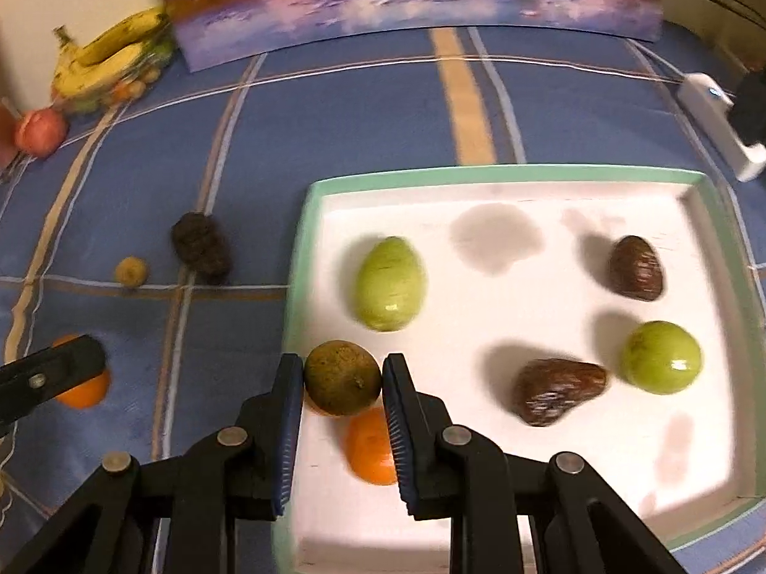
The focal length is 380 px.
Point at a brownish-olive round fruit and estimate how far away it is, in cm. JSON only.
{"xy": [634, 265], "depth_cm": 16.9}
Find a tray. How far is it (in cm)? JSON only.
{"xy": [513, 246], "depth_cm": 21.9}
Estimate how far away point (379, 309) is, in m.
0.19
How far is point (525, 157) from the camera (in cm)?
24.2
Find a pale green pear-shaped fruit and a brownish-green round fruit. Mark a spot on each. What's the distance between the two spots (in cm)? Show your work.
Pale green pear-shaped fruit: at (389, 293), depth ~ 18.7 cm
Brownish-green round fruit: at (341, 374), depth ~ 11.5 cm
Offset in the image plane ~ 3.2 cm
Depth offset = 18.7 - 11.5 = 7.2 cm
Straight-line distance = sqrt(offset in the image plane**2 + depth offset**2) = sqrt(3.2**2 + 7.2**2) = 7.9 cm
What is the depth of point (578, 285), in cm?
19.7
